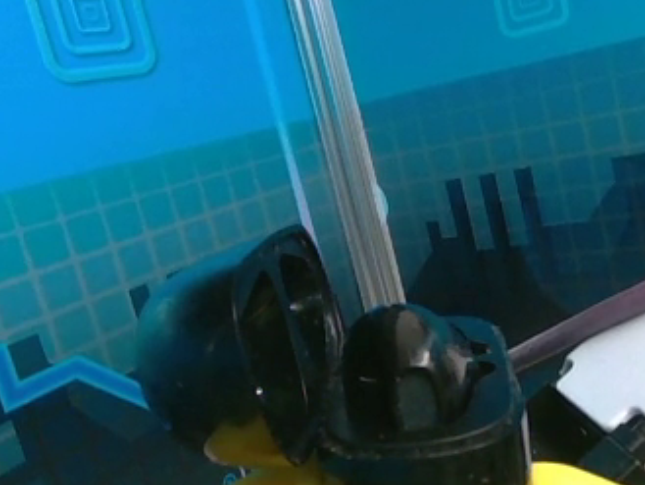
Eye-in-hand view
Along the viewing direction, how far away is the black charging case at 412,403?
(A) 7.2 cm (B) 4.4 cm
A
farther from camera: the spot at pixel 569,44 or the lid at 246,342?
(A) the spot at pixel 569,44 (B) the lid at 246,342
A
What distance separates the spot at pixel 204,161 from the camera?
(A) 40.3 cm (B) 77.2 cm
B
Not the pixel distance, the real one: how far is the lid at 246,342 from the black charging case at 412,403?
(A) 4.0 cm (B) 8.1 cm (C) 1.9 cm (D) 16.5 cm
C
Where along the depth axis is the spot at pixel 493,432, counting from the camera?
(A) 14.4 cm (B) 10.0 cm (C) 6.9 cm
C
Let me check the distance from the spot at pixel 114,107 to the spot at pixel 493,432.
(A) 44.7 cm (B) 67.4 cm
B
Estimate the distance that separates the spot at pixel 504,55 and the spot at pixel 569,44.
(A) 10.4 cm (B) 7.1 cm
B
